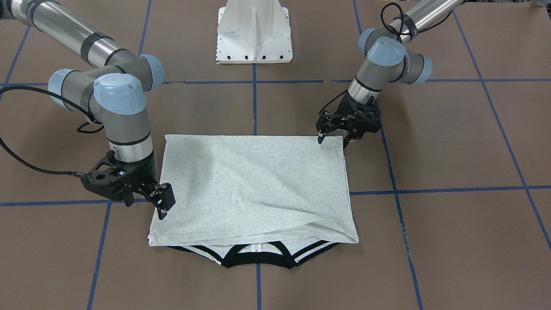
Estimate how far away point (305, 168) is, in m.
0.870
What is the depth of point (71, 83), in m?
0.530
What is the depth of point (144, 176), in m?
0.602
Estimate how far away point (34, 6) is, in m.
0.653
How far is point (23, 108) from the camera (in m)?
0.920
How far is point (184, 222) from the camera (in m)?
0.781
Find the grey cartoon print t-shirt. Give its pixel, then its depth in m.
(242, 200), 0.809 m
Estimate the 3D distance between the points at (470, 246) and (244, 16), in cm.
94.2
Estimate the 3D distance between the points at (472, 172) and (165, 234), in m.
0.895
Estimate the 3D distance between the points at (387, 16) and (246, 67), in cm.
60.3
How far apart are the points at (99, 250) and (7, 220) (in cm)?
26.7
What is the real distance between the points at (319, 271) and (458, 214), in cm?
43.5
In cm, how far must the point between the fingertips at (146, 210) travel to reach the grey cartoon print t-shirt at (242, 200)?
23.9
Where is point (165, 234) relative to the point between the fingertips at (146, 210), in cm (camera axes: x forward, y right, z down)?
5.7, 2.2, 7.0
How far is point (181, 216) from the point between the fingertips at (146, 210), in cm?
11.0
